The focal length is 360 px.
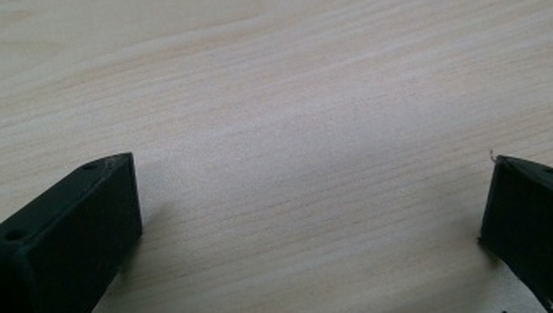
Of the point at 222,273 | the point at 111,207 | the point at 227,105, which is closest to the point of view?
the point at 111,207

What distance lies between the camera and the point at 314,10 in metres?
0.14

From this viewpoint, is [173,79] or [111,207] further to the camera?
[173,79]

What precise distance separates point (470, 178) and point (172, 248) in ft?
0.29

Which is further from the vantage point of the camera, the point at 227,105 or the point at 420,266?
the point at 227,105

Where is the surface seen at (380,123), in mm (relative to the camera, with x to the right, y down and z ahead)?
(33, -11, 113)

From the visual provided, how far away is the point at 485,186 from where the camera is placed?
10.4 cm

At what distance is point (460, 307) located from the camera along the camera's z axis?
90 millimetres

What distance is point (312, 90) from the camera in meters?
0.12

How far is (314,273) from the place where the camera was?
9.5 cm

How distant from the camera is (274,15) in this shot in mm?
134

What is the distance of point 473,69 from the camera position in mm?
121

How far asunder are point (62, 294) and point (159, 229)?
4.0 cm

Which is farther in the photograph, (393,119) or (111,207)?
(393,119)

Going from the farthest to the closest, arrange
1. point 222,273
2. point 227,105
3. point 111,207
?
point 227,105, point 222,273, point 111,207

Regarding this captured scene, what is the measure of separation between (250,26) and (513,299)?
118 millimetres

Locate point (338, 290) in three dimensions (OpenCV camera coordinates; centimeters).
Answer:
(1.6, 3.5, 9.3)

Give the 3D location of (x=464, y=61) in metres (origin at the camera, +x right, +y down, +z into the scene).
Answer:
(0.066, -0.034, 0.123)

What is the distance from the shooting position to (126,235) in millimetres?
82

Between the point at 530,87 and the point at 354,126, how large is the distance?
6.2cm

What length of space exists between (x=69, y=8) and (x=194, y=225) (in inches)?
4.11

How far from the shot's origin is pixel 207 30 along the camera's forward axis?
0.13 meters

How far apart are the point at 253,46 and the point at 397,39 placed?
2.06 inches
